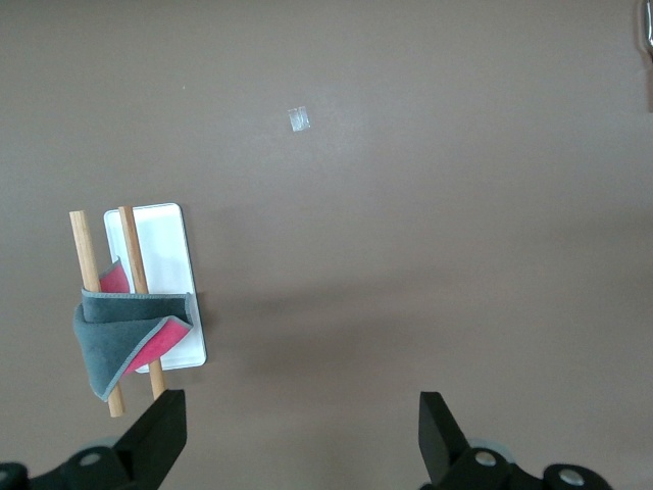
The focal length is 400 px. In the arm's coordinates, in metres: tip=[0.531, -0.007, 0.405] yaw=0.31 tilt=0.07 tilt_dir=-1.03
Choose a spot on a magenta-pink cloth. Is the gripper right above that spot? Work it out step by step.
Magenta-pink cloth: at (114, 281)
Spot straight below the gripper: (318, 247)
Error right in the picture ≈ -0.257 m
Error up in the picture ≈ -0.025 m
Picture right, in the arm's axes = (cos(yaw), sin(yaw)) = (cos(0.31), sin(0.31)) = (0.952, 0.305)
Picture up, in the arm's axes = (-sin(yaw), cos(yaw)) = (-0.305, 0.952)
Move = error right × picture right + error up × picture up = -0.257 × (0.952, 0.305) + (-0.025) × (-0.305, 0.952) = (-0.237, -0.102) m
Target = tip + move = (0.531, -0.007) + (-0.237, -0.102) = (0.294, -0.109) m
Length of the move = √((-0.237)² + (-0.102)²) = 0.258 m
Lined up (within 0.02 m)? 0.258 ≥ 0.02, so no
